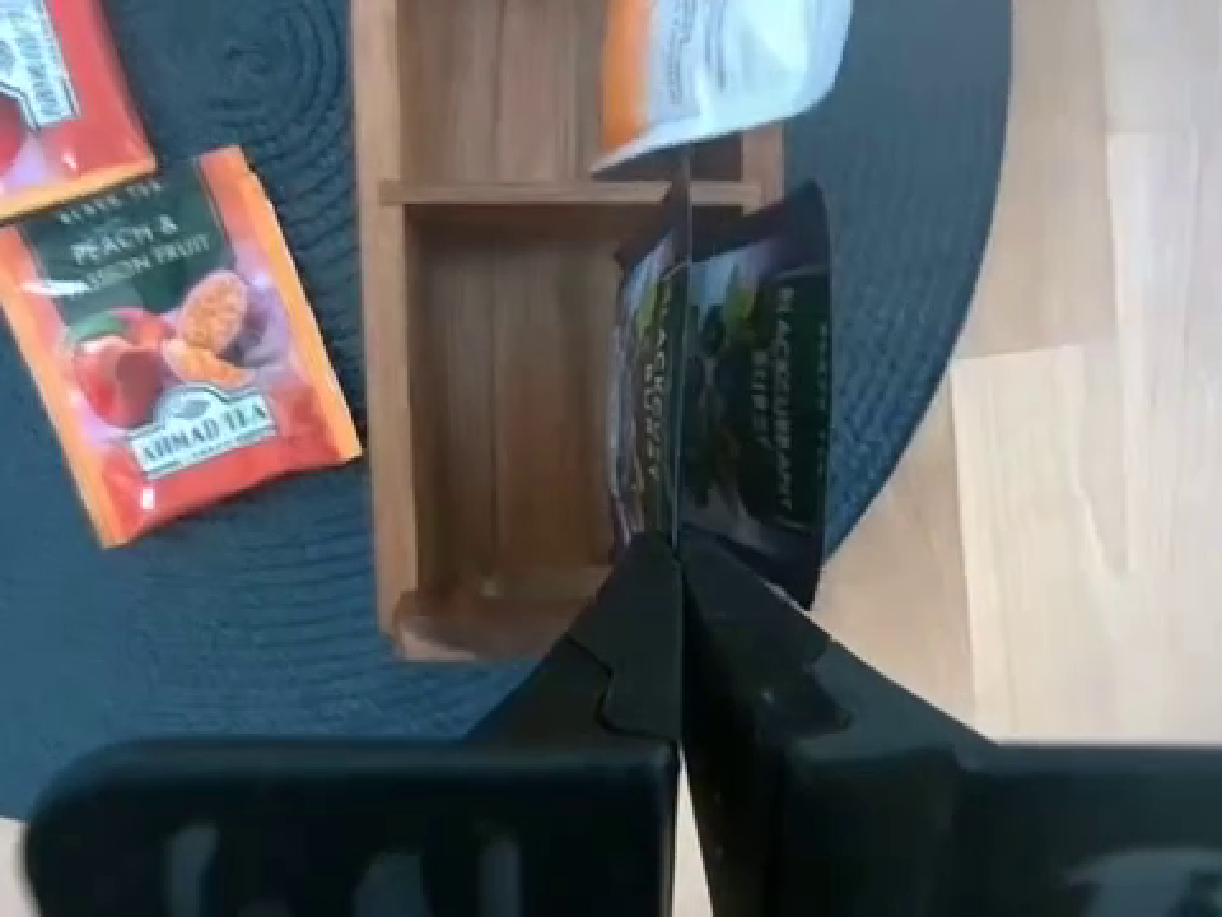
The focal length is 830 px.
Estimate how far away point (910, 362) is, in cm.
20.9
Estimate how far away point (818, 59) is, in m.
0.127
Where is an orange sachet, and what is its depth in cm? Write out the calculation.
Position in the image: (146, 284)
Edge pixels: (109, 192), (220, 498)
Size in pixels = sqrt((220 - 109)**2 + (498 - 192)**2) = 326 px
Actual size ~ 7.4 cm
Depth = focal length * actual size / size in pixels = 830 * 7.4 / 326 = 18.8 cm
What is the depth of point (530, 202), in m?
0.152
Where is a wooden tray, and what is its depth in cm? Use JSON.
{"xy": [492, 225], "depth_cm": 17.2}
